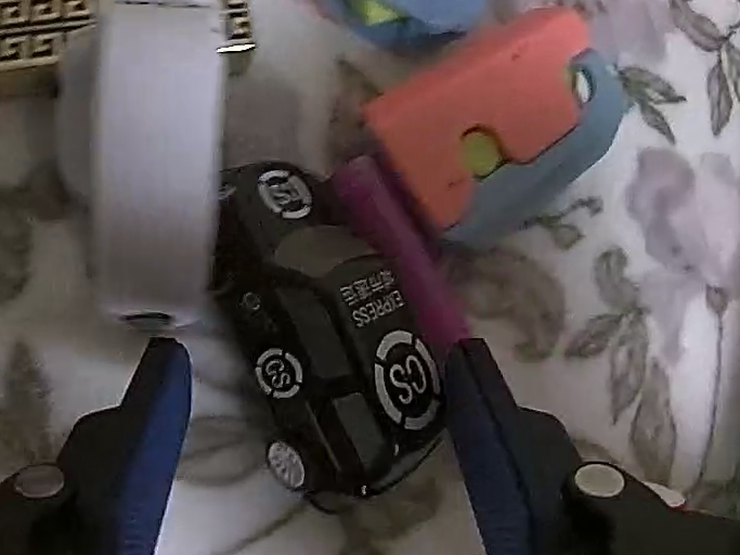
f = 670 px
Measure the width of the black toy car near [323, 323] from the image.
Around 3.3 cm across.
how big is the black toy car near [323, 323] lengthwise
It's about 6.8 cm long.
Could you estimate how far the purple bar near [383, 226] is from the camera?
Maybe 13.8 cm.
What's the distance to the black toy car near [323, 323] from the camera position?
Around 11.8 cm.
